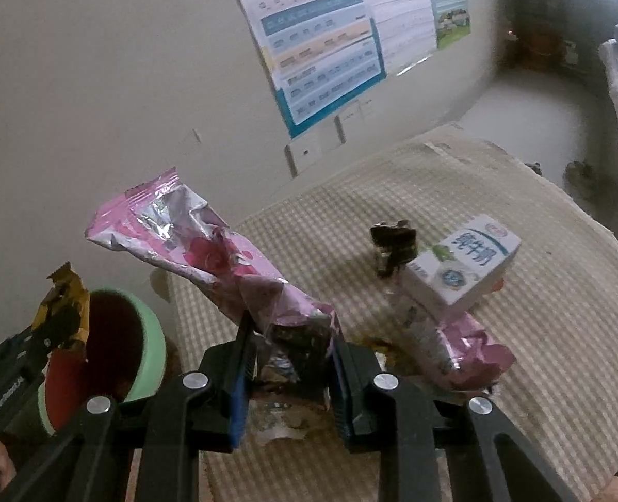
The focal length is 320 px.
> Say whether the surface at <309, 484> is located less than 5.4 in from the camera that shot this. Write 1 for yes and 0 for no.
0
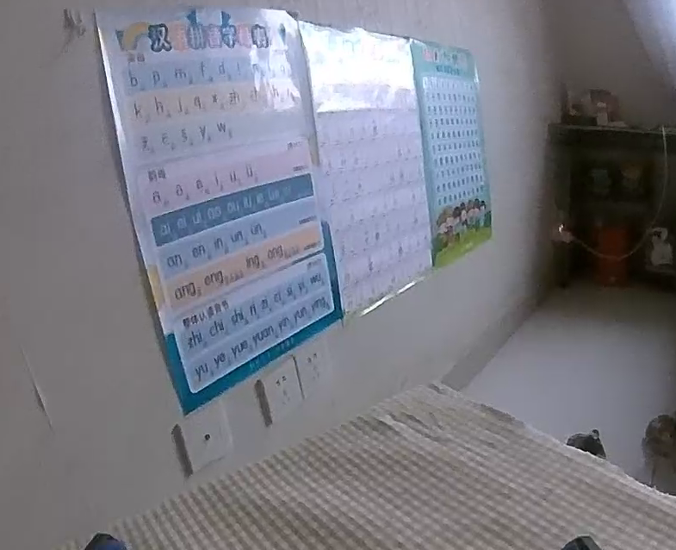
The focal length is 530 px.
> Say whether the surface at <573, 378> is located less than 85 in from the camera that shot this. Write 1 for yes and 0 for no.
1
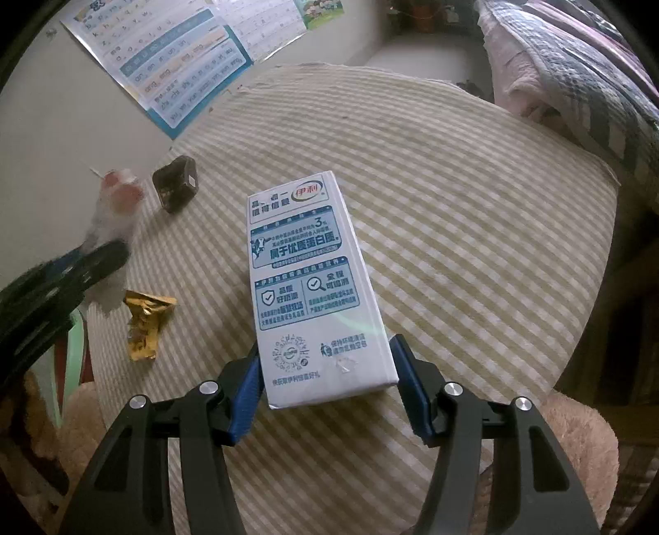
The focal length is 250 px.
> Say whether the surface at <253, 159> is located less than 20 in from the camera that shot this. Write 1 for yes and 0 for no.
1
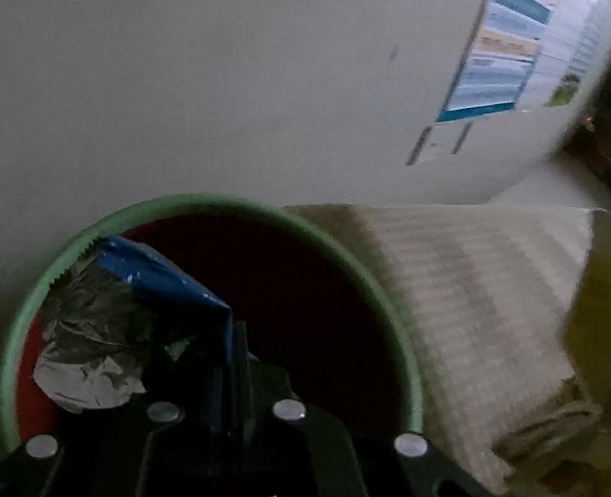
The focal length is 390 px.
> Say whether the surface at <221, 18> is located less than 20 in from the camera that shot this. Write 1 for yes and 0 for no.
1
